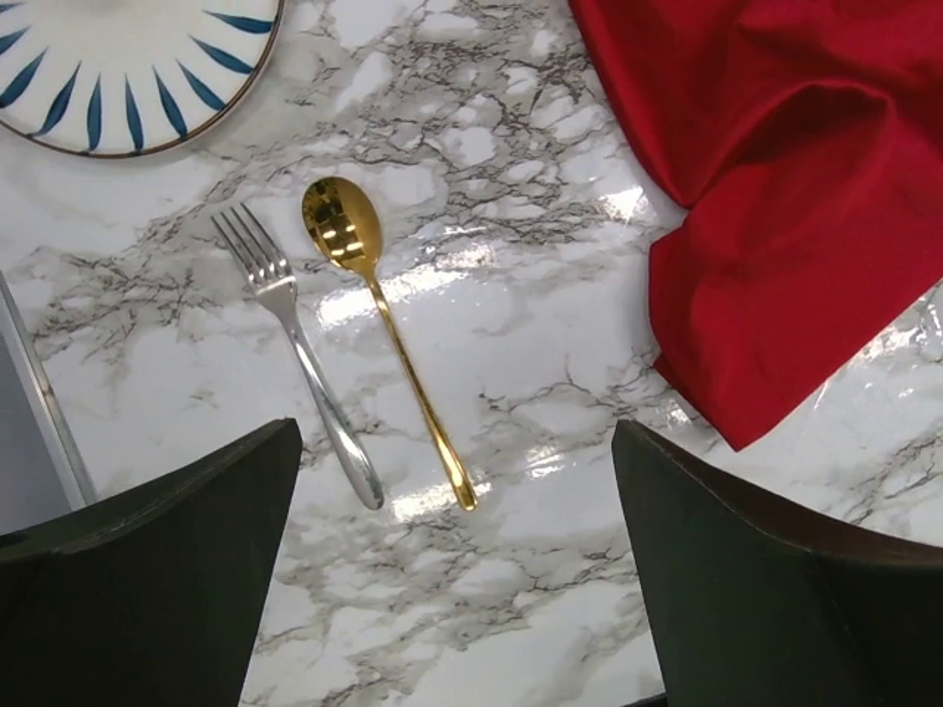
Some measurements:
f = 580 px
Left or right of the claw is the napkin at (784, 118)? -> right
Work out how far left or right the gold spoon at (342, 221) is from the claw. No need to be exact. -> left by 66 millimetres
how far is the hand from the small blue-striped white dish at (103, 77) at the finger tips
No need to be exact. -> about 321 millimetres
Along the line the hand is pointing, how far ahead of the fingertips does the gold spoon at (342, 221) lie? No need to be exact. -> about 179 millimetres
